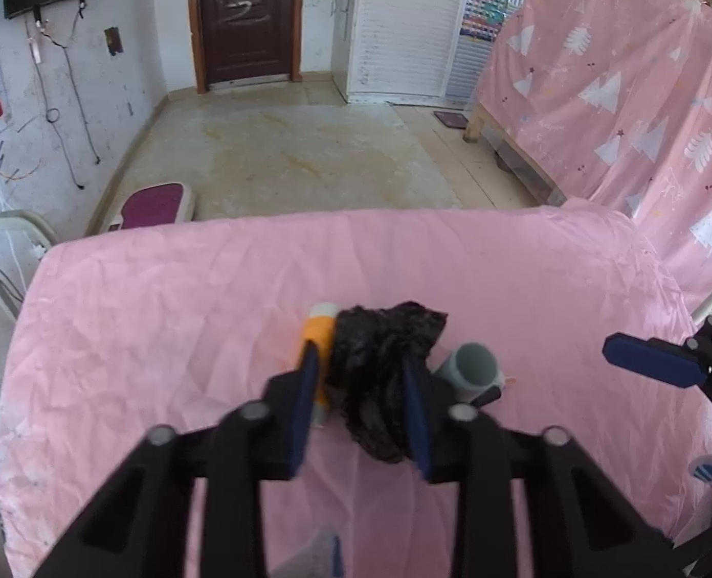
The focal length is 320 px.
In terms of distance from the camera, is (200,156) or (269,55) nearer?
(200,156)

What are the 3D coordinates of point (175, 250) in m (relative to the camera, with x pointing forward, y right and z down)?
(0.169, -0.110, -0.023)

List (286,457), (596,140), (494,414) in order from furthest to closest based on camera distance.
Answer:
(596,140)
(494,414)
(286,457)

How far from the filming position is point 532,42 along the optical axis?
1.079 metres

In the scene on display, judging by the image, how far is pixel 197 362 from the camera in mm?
134

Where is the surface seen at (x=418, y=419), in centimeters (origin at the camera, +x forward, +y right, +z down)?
(8.1, 1.7, 3.6)

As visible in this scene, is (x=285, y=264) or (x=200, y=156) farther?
(x=200, y=156)

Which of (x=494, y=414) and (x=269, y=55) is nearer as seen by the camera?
(x=494, y=414)

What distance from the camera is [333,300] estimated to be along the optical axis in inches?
6.43

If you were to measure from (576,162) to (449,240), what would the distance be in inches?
55.51

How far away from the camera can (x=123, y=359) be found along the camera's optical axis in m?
0.128

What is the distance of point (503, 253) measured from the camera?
197 millimetres

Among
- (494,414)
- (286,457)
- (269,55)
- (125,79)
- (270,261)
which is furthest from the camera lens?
(269,55)

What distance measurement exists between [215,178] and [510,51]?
176.3cm

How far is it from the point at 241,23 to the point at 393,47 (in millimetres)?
1261

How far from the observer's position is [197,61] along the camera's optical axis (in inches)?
71.92

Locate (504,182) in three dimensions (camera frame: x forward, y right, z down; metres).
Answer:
(1.607, 0.857, -0.610)

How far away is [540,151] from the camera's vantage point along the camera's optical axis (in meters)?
1.277

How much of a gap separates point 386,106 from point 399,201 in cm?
113.5

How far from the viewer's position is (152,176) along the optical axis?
1.400 meters

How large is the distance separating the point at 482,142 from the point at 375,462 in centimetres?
220.2

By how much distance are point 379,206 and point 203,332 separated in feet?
4.303

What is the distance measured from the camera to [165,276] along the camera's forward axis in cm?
15.8
